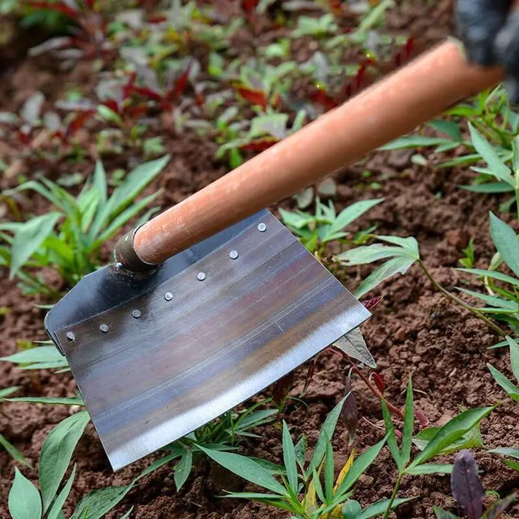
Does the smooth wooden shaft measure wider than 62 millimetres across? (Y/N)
N
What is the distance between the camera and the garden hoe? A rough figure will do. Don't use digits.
eight hundred fifty-nine millimetres
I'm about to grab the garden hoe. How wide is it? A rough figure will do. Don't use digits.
one hundred eighty-two millimetres
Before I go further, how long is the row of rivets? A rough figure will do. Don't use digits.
one hundred seventy-one millimetres
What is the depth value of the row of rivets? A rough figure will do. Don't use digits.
eight hundred fifty-six millimetres
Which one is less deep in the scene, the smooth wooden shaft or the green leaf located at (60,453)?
the smooth wooden shaft
